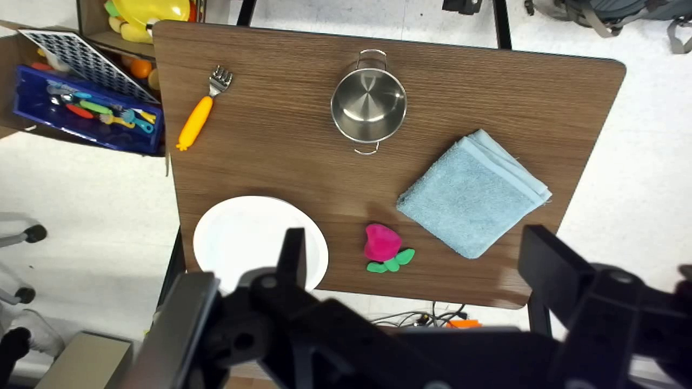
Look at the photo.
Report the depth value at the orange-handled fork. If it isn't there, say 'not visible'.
Roughly 0.57 m.

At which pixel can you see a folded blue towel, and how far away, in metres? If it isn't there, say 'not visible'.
<476, 195>, 0.58 m

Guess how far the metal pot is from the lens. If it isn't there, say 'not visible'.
Roughly 0.55 m from the viewpoint.

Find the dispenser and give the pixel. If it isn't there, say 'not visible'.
not visible

